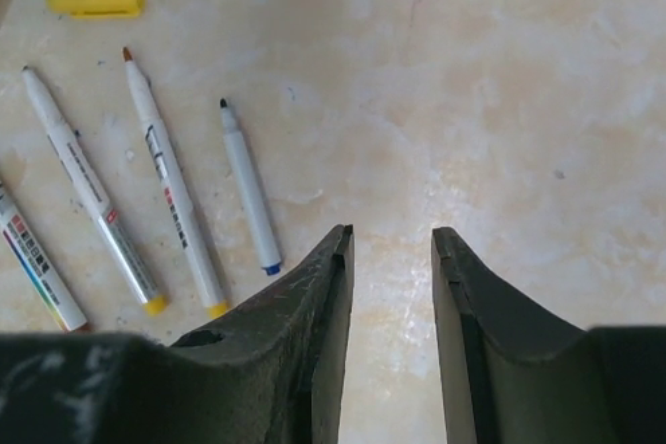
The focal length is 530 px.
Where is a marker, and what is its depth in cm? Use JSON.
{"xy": [90, 191], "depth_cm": 24.3}
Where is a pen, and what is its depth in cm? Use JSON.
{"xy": [236, 148], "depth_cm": 24.8}
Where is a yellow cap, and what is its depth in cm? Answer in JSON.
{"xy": [120, 0], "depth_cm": 23.5}
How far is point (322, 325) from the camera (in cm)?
9.0
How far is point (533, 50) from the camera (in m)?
0.26
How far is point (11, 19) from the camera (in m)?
0.24
